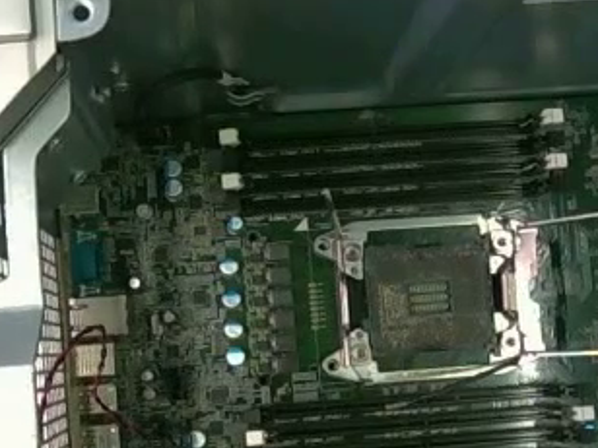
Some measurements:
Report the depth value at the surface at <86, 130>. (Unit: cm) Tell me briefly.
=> Looks like 27.1 cm.
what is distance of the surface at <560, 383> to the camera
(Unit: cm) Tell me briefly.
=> About 36.2 cm.
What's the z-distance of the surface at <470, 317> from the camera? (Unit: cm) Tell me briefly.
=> About 36.3 cm from the camera.
